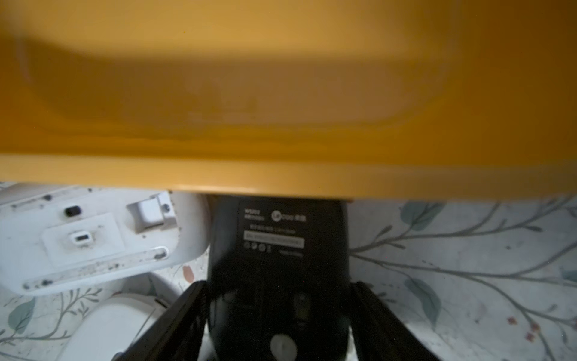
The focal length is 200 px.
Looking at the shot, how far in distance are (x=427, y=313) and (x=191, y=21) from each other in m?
0.17

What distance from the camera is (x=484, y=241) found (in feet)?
0.31

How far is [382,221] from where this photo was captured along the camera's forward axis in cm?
10.0

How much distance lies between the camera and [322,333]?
0.240 feet

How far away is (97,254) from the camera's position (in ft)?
0.30

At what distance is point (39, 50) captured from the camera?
0.10 meters

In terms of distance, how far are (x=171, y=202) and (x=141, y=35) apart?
77 mm

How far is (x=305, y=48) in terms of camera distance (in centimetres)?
9.1

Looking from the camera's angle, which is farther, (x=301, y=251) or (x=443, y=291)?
(x=443, y=291)

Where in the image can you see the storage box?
[281,94]

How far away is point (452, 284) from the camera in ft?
0.32

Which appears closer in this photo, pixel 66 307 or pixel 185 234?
pixel 185 234

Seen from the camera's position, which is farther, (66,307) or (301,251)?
(66,307)

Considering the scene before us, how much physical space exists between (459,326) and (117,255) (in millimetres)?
167

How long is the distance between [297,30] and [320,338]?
11.7 cm

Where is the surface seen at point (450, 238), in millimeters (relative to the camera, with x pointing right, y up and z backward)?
(82, -28, -97)

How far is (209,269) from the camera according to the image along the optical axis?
0.277ft

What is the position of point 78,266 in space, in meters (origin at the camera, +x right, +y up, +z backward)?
(-0.092, -0.038, -0.092)
